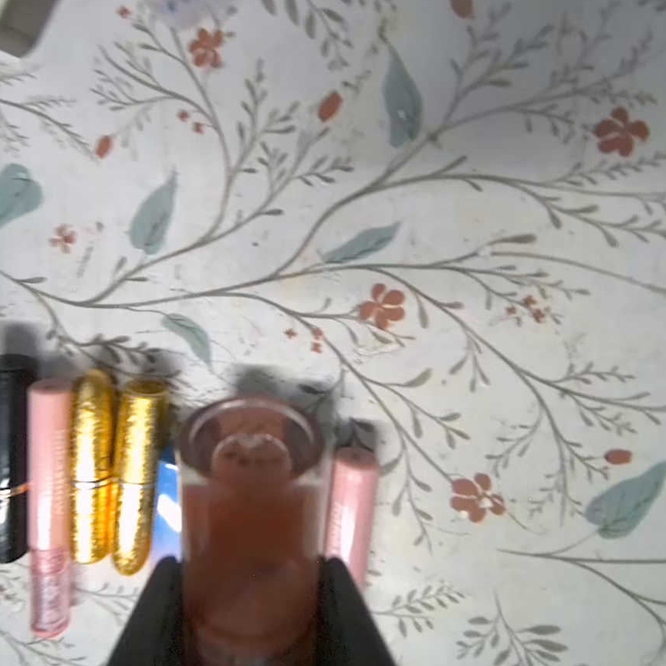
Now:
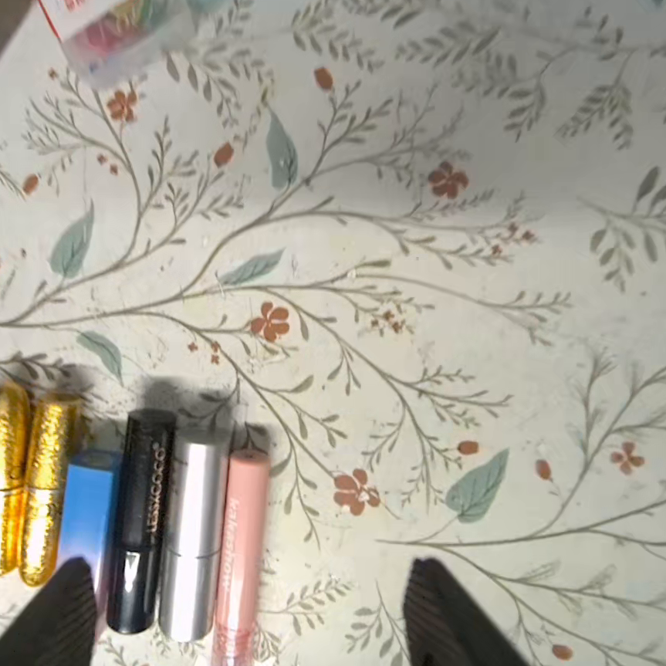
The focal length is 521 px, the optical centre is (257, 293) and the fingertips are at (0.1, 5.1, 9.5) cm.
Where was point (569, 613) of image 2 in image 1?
out of view
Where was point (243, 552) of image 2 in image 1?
[346, 554]
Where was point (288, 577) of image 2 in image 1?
[394, 579]
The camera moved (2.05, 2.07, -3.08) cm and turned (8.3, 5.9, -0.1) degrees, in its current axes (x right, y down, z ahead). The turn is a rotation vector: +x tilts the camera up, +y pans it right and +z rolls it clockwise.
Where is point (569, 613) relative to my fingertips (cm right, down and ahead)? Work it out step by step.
Same point in image 1: out of view, so can't triangulate
Estimated depth ≈ 21.6 cm
Right of the camera ≈ 13.0 cm
Down from the camera ≈ 12.4 cm
From the fingertips = (right, down, depth) - fingertips = (13.0, 12.4, 21.6) - (0.1, 5.1, 9.5) = (12.9, 7.3, 12.1) cm
Between the fingers? no
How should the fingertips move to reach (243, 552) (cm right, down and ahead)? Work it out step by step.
Same point in image 1: (346, 554)
Lens distortion: small
Corrected for the turn = (346, 554) rotated by (-8.3, -5.9, 0.1) degrees = (296, 652)
Disparity in y = 652 - 552 = 100 px
Pixels from centre = 652 - 293 = 359 px
Depth = (focal length · move down - pixels from centre · move ahead) / disparity = (521 · 2.07 - 359 · (-3.08)) / 100 = (1078.47 - (-1105.72)) / 100 = 2184.19 / 100 = 21.8 cm
Right of the camera ≈ -0.6 cm
Down from the camera ≈ 10.2 cm
From the fingertips = (right, down, depth) - fingertips = (-0.6, 10.2, 21.8) - (0.1, 5.1, 9.5) = (-0.7, 5.1, 12.3) cm
Between the fingers? no
